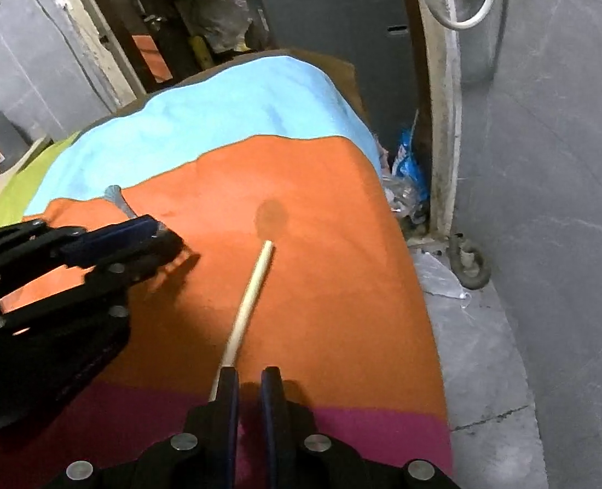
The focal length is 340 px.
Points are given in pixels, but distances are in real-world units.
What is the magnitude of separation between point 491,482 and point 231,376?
0.89 m

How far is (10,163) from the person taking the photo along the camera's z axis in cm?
54.3

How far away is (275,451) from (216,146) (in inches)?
9.36

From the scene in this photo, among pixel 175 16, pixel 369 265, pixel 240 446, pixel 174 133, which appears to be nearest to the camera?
pixel 240 446

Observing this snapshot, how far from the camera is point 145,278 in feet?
0.57

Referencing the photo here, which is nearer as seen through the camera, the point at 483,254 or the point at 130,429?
the point at 130,429

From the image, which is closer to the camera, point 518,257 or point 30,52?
point 30,52

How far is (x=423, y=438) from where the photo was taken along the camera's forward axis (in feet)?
0.36

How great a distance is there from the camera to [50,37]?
0.46m

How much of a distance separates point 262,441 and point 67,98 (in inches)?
31.44

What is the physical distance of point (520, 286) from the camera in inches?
30.10

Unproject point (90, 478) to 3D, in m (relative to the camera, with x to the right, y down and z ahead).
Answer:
(-0.044, 0.050, 0.048)

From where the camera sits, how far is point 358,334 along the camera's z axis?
138 mm

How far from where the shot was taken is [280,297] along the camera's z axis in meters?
0.15

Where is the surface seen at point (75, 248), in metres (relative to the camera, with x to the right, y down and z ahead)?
(-0.128, -0.002, 0.162)

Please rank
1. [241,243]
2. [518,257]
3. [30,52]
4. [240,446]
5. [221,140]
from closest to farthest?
[240,446], [241,243], [221,140], [30,52], [518,257]

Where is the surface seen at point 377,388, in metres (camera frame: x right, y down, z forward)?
(0.032, 0.056, 0.122)

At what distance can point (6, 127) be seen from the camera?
0.51 meters

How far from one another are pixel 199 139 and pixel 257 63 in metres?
0.15

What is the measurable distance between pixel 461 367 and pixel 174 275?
877 millimetres

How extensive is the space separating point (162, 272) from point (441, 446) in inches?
6.78

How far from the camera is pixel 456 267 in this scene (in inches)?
38.48

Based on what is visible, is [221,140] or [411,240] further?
[411,240]
